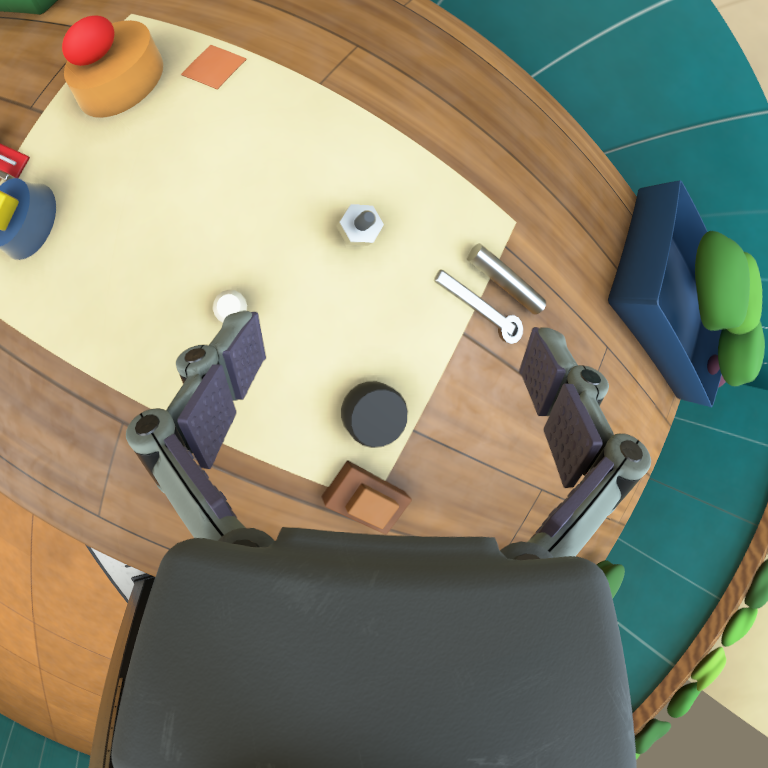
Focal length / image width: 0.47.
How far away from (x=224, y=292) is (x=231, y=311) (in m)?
0.020

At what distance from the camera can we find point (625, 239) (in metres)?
0.501

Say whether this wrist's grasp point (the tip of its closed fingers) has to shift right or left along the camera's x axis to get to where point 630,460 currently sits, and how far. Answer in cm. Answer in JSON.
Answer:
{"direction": "right", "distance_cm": 6.2}

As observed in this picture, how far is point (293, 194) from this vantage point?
12.76 inches

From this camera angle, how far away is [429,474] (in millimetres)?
439

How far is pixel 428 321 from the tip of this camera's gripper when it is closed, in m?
0.269

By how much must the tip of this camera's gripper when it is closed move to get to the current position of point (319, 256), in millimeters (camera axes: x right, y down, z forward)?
(-70, -112, 207)

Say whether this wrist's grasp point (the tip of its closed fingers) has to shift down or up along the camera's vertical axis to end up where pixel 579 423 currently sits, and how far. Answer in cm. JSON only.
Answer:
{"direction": "down", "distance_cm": 2.9}

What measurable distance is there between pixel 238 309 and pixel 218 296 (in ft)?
0.078

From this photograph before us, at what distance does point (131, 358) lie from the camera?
299 mm

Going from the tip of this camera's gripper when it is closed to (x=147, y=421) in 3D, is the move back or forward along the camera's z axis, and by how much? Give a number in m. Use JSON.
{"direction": "back", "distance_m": 0.055}

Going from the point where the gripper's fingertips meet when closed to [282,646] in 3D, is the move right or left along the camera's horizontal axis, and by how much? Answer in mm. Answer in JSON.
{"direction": "left", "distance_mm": 17}

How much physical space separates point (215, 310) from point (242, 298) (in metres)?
0.027

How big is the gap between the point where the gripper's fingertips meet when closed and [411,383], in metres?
0.268

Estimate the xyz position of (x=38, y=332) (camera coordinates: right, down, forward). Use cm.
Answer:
(-36.7, -5.5, 25.3)

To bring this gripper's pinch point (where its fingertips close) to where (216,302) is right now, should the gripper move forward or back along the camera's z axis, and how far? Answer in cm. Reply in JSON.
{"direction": "forward", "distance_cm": 15.5}

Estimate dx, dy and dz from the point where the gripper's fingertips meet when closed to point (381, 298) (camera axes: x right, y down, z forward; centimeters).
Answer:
(-0.7, -7.4, 23.7)

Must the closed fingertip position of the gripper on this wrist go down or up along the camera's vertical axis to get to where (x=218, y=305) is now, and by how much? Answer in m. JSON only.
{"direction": "up", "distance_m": 0.053}

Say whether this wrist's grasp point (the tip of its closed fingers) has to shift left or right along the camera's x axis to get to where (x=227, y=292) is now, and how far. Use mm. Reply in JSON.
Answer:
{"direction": "left", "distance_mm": 146}

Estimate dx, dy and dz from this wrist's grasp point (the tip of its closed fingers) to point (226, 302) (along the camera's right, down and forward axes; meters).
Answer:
(-0.145, -0.056, 0.156)
